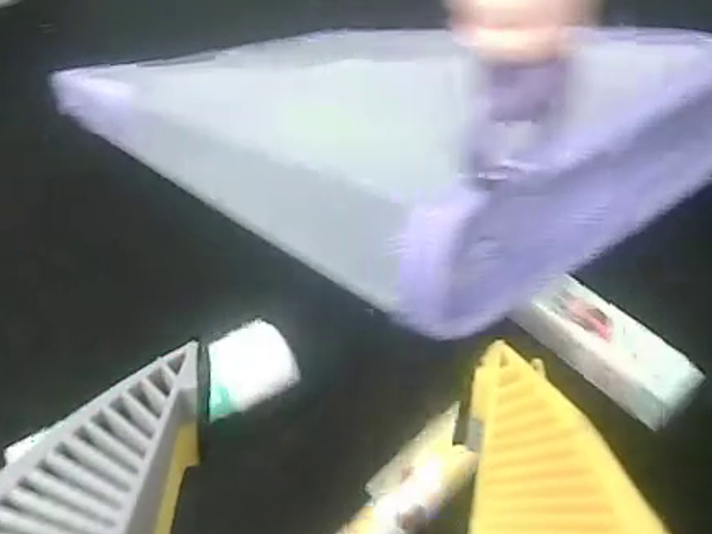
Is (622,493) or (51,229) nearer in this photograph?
(622,493)

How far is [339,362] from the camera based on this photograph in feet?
0.77

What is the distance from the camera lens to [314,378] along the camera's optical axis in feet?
0.76

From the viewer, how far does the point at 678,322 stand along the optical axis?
9.58 inches

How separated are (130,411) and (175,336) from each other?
13.7 cm

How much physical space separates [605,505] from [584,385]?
13.6cm

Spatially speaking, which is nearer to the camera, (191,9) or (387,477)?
(387,477)

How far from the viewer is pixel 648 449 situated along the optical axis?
8.58 inches

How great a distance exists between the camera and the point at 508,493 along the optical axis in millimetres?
103

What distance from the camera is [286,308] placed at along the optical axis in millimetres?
249

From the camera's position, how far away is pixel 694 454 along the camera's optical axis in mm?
217

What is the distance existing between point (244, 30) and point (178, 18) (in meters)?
0.04

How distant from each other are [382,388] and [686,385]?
85 millimetres

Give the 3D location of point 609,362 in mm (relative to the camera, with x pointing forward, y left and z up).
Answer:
(229, -73, -27)

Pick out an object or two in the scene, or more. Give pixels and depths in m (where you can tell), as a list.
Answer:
- translucent lavender zip pouch [311, 150]
- cream-and-yellow pen [402, 501]: 0.207 m

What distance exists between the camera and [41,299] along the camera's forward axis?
0.25 metres

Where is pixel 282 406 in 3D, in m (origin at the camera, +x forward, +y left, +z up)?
(0.226, 0.022, -0.042)

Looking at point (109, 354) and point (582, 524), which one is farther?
point (109, 354)
